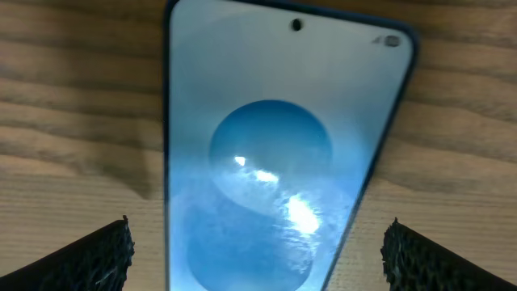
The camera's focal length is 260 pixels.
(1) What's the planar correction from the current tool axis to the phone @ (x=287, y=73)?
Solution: right by 0.9 centimeters, up by 5.6 centimeters
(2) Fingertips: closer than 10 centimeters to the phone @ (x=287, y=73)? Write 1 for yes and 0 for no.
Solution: 1
